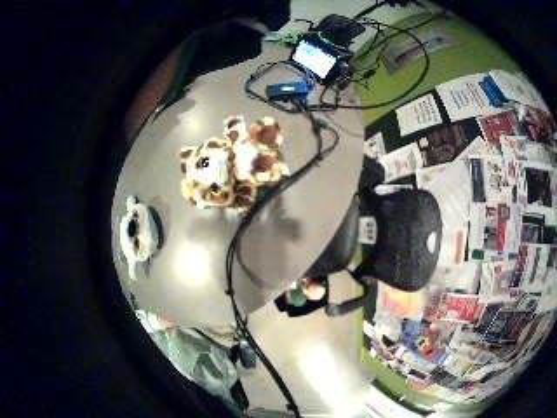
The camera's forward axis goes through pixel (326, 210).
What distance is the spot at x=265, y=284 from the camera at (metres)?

0.211 m.

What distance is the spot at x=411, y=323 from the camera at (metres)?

0.673 m.

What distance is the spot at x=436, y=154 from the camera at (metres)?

0.622 m.

